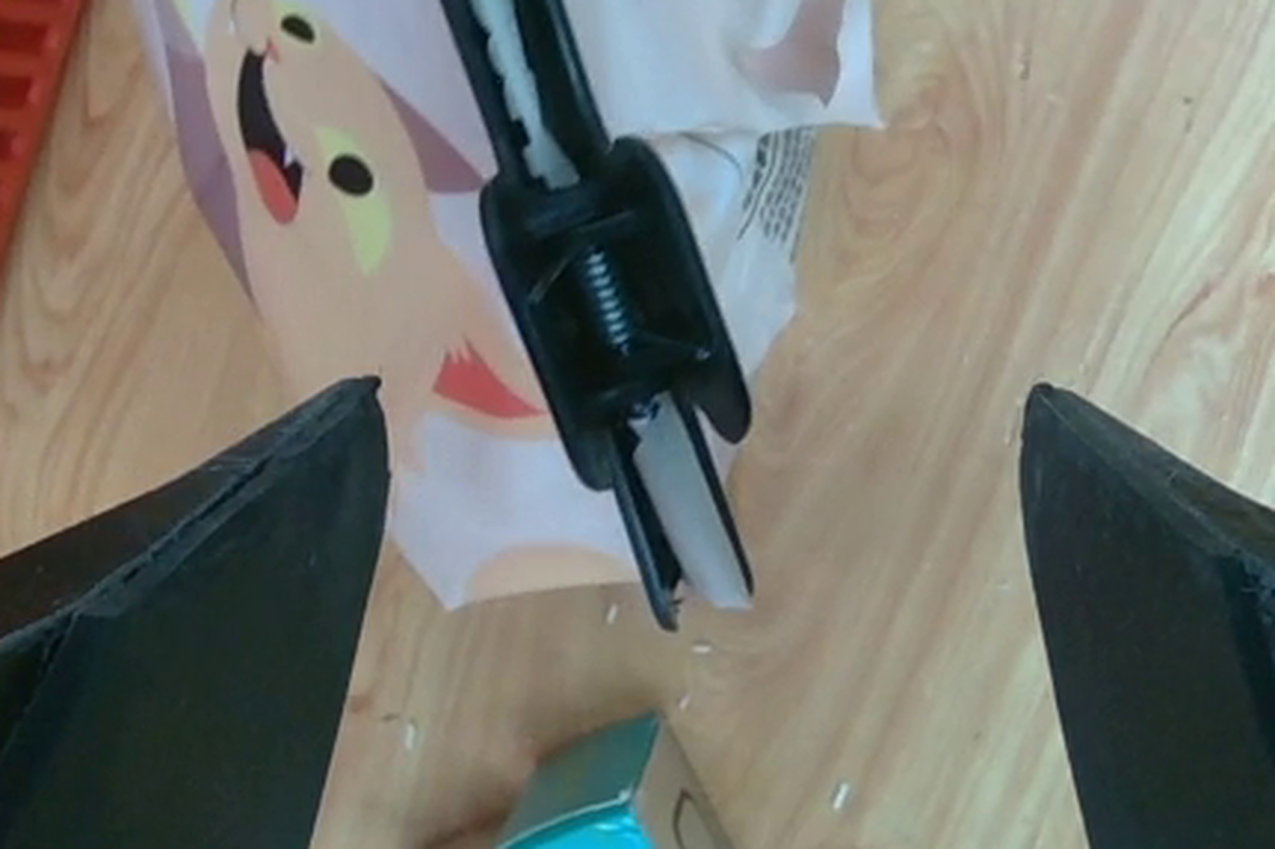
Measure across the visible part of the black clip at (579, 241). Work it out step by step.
Real span: about 2.3 cm
Endpoints: (499, 272), (679, 204)
Span in pixels = sqrt((679 - 499)^2 + (272 - 204)^2) = 192 px
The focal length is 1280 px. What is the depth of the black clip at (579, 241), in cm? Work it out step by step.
Depth = focal length * real span / span in pixels = 1280 * 2.3 / 192 = 15.3 cm
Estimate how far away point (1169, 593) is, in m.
0.101
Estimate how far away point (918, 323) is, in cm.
31.6
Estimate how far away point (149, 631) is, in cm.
8.5
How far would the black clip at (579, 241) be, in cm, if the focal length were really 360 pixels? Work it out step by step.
Depth = focal length * real span / span in pixels = 360 * 2.3 / 192 = 4.3 cm
